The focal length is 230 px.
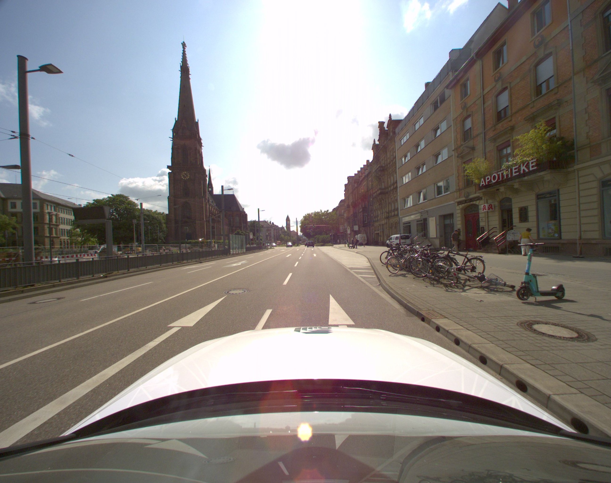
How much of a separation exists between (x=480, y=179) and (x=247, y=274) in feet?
58.1

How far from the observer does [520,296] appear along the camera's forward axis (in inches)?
192

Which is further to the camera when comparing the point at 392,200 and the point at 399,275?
the point at 392,200

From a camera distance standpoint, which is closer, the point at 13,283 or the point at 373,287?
the point at 373,287

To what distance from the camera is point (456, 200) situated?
2072 cm

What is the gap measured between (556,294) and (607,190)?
10.8 meters

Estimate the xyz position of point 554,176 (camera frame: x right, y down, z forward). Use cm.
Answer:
(1299, -332, 1215)

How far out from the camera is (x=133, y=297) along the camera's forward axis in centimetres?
669

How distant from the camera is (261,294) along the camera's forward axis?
21.9 feet

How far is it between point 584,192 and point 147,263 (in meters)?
24.7

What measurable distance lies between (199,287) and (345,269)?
6.98 metres

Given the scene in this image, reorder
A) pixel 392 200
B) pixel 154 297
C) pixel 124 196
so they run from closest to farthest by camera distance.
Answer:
pixel 154 297 < pixel 392 200 < pixel 124 196

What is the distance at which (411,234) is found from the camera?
1226 inches

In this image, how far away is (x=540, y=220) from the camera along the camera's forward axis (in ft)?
44.9

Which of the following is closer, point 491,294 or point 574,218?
point 491,294

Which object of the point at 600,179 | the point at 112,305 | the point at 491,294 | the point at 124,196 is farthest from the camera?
the point at 124,196

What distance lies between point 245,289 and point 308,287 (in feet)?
6.66

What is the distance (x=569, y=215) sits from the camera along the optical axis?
12089 mm

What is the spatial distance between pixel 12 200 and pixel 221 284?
383 feet

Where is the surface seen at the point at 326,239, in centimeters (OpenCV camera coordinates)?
(509, -30, 6972)

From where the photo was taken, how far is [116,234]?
68.3m

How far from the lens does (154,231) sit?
2987 inches

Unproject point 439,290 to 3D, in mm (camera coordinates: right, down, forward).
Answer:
(3493, 1327, 6151)
